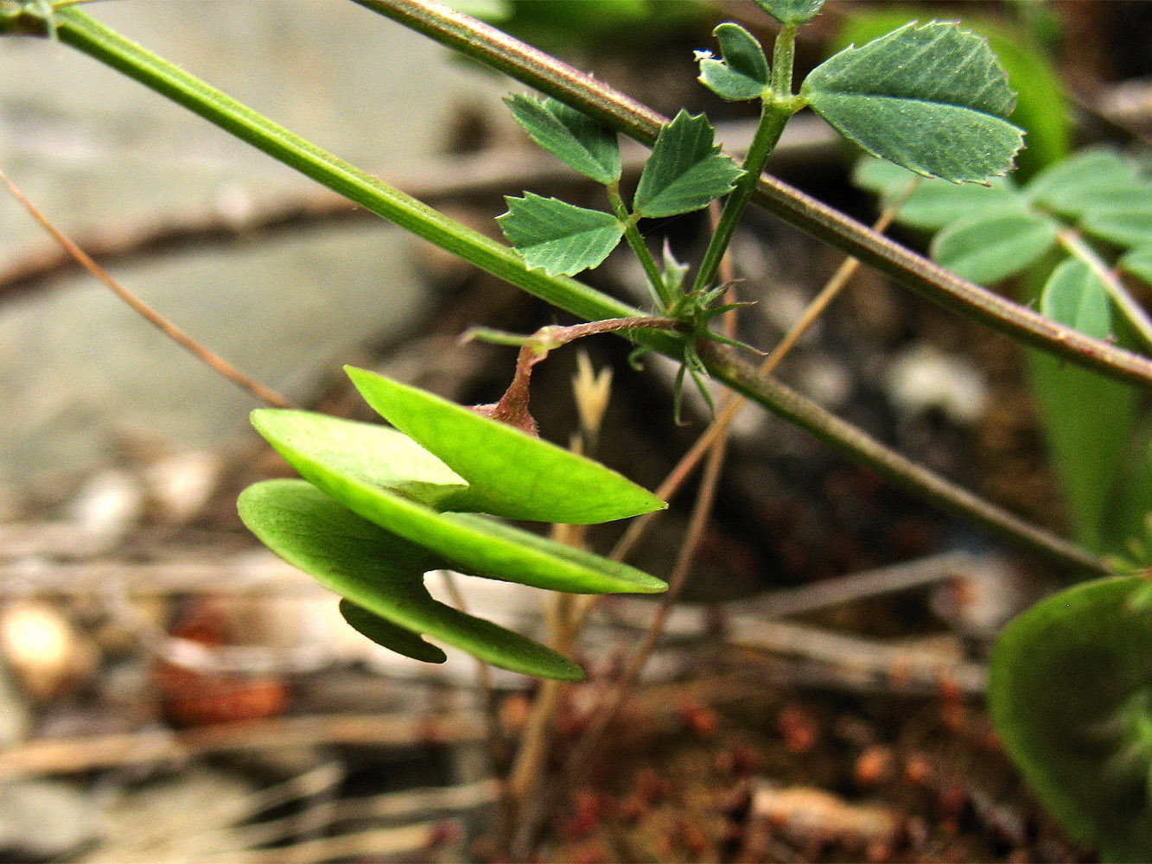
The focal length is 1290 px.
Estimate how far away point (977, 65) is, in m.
0.042
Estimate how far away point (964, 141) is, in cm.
4.1
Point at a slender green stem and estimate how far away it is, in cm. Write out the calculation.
Location: (574, 290)
Opposite edges: (66, 41), (1098, 565)
Size in pixels = √((1098 − 66)² + (565 − 41)²) = 1157 px
Physical size ≈ 3.8 cm
Distance = focal length × physical size / size in pixels = 1290 × 3.8 / 1157 = 4.2 cm
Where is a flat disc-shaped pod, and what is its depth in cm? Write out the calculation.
Location: (432, 524)
Opposite edges: (252, 421), (664, 590)
Size in pixels = √((664 − 252)² + (590 − 421)²) = 445 px
Physical size ≈ 1.2 cm
Distance = focal length × physical size / size in pixels = 1290 × 1.2 / 445 = 3.5 cm
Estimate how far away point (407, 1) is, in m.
0.043
